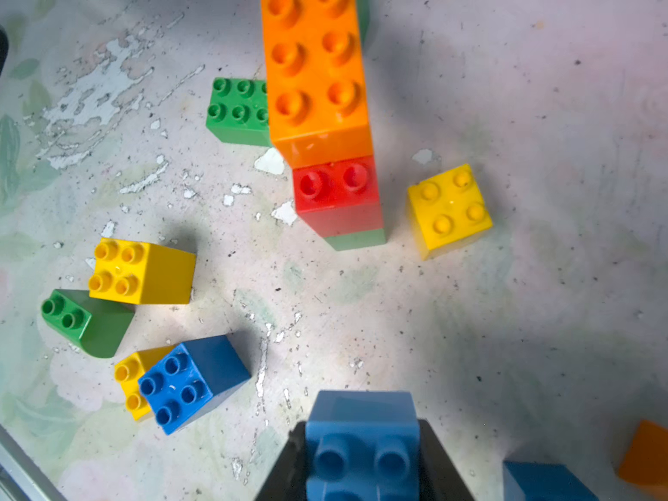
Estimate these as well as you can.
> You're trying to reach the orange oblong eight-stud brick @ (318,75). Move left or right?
left
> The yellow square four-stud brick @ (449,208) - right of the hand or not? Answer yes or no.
yes
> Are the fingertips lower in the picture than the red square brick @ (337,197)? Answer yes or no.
yes
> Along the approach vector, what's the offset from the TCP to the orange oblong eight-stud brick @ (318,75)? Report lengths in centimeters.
approximately 4.3 cm
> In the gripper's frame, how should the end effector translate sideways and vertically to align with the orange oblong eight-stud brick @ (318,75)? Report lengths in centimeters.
left: 1.3 cm / up: 9.7 cm
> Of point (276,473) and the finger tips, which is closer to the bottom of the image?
point (276,473)
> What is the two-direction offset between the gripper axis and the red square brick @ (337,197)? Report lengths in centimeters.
left: 0.7 cm / up: 6.2 cm
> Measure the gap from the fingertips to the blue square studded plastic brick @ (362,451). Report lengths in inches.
approximately 0.7 in
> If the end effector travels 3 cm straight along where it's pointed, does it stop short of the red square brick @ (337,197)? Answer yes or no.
yes
